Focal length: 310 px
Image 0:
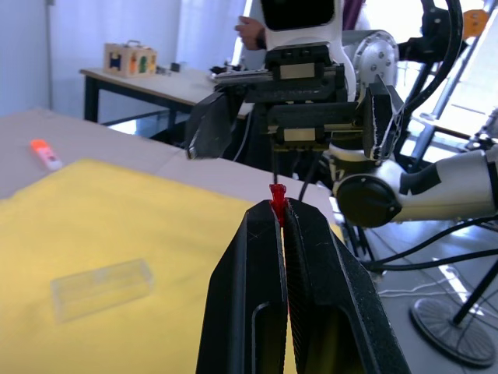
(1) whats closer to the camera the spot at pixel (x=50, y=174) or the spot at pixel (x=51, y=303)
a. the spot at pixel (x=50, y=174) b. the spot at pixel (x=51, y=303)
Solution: b
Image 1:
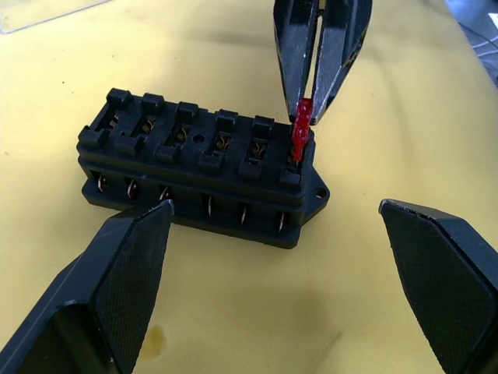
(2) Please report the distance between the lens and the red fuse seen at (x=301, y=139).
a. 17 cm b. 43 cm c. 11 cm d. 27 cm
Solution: c
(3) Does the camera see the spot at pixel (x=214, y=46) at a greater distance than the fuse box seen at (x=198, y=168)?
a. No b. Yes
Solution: b
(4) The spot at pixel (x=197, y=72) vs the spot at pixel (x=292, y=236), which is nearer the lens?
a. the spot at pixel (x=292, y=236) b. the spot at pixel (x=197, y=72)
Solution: a
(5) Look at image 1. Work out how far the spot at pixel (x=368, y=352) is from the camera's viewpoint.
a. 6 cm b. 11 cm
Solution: b
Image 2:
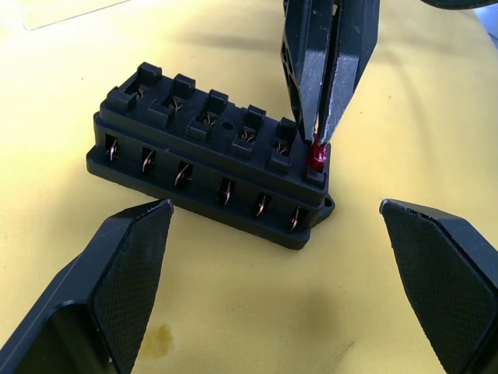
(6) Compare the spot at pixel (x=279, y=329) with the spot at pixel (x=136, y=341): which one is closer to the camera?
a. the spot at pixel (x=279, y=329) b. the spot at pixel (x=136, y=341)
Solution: b
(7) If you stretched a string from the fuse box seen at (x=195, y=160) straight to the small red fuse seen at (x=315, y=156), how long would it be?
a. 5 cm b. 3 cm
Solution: a
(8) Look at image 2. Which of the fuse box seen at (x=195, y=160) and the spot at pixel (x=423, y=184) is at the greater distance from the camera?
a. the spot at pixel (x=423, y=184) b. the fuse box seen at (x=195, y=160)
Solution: a
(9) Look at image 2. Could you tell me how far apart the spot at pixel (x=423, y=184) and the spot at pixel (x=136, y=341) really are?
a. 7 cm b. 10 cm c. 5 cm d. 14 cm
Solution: d
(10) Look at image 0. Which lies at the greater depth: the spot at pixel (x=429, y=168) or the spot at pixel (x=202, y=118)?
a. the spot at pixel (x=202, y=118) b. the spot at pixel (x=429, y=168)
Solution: b
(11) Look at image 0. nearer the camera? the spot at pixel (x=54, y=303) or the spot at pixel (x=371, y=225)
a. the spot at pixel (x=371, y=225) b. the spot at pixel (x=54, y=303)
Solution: b
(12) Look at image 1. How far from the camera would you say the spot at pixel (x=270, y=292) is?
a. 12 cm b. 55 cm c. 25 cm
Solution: a
